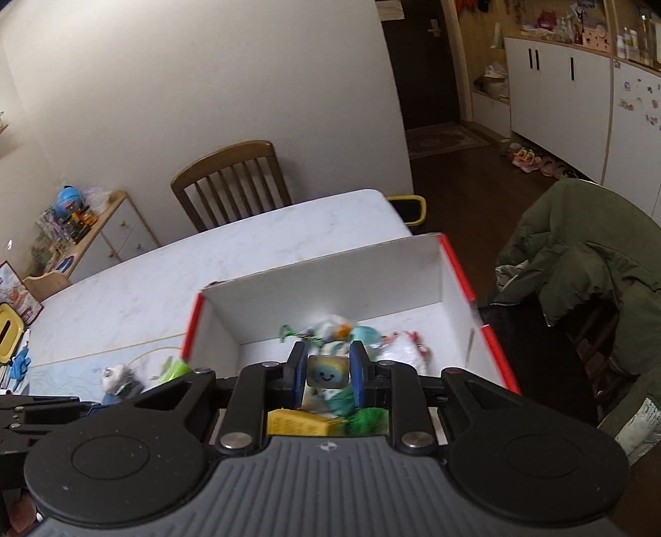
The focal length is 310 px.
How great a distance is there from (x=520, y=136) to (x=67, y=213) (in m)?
2.963

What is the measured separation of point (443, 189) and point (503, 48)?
132.1cm

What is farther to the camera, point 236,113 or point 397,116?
point 397,116

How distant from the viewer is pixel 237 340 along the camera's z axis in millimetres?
396

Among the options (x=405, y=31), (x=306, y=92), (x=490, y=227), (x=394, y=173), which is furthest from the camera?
(x=405, y=31)

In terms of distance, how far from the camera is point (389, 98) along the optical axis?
3.641 feet

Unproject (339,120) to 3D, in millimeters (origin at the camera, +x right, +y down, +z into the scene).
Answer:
(50, -636, 1158)

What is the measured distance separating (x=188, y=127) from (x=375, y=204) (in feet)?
3.143

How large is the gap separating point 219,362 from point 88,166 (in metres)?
1.371

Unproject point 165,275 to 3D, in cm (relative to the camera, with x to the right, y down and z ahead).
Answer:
(-34.6, 0.0, 59.7)

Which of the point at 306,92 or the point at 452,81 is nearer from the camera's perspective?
the point at 306,92

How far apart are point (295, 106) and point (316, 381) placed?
121.2 cm

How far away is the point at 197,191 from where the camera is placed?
3.862 ft

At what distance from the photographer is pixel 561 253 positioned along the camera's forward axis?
490 millimetres

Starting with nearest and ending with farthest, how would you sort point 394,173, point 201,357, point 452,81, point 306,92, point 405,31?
1. point 201,357
2. point 306,92
3. point 394,173
4. point 405,31
5. point 452,81

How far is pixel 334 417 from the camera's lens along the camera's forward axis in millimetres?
270

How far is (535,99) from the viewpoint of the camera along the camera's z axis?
1.507 metres

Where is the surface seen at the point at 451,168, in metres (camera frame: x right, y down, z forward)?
(0.916, -0.793, 2.065)

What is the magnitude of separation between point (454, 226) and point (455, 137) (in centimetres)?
135.5

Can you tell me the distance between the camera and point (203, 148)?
3.760ft

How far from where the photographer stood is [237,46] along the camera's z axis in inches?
35.30

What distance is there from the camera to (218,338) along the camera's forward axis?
13.77 inches

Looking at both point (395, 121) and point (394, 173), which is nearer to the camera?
point (395, 121)
